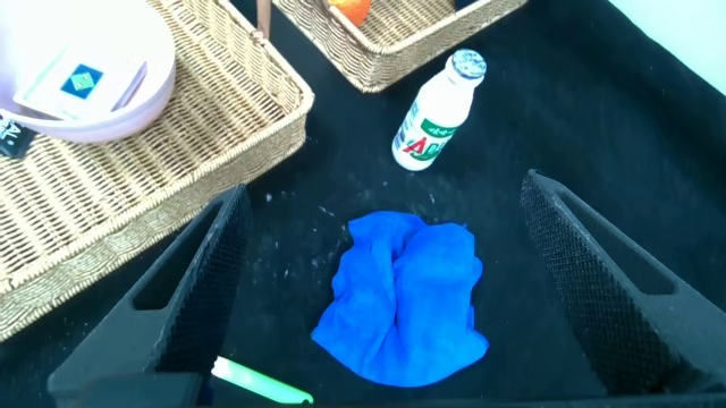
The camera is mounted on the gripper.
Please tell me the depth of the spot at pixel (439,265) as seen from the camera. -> 32.1 centimeters
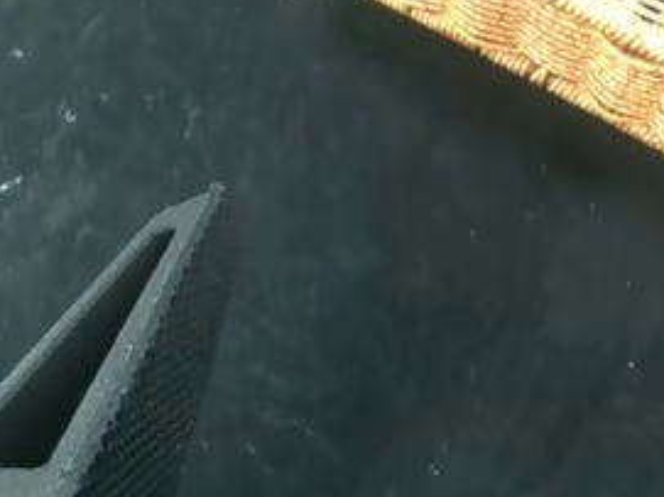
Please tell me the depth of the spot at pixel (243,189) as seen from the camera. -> 31.5 centimeters
